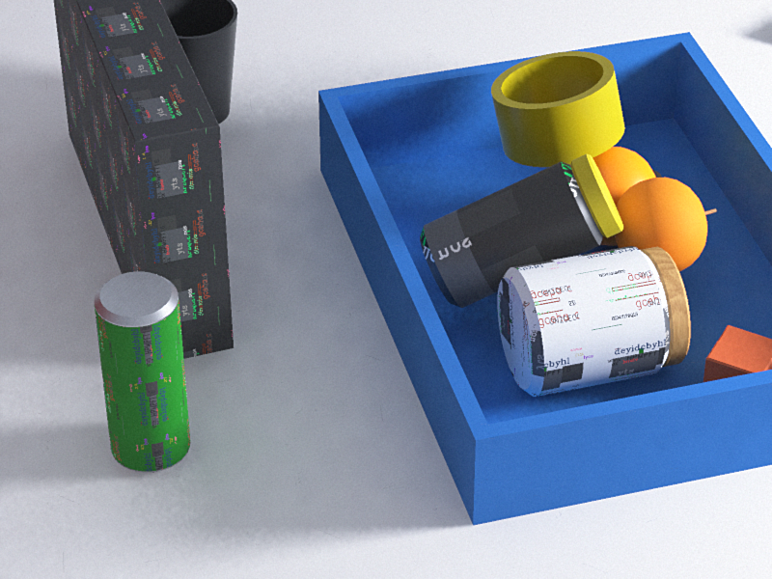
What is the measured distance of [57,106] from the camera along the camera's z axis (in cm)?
177.6

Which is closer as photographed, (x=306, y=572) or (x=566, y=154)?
(x=306, y=572)

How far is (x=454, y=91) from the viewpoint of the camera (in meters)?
1.68

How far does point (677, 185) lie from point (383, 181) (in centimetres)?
25.7

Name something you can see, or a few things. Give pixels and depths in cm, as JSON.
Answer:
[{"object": "box", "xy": [150, 155], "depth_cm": 141.9}, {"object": "jar", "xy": [519, 229], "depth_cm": 150.0}]

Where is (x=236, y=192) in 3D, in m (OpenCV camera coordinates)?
(-0.114, -0.074, 1.685)

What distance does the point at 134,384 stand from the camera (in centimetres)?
139.2

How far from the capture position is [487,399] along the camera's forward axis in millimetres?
1496

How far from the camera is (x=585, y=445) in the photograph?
1.39m

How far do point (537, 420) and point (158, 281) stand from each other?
0.834 feet

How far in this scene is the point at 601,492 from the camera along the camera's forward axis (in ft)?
4.66

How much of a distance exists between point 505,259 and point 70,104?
394 millimetres

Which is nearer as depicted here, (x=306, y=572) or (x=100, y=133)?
(x=306, y=572)

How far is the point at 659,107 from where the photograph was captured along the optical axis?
5.721 feet

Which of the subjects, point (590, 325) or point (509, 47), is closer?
point (590, 325)

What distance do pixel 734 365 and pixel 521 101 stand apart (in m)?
0.30

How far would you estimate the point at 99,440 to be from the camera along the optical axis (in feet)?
4.83

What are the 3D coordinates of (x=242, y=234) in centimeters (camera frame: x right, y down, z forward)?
(-10.7, -4.2, 164.5)
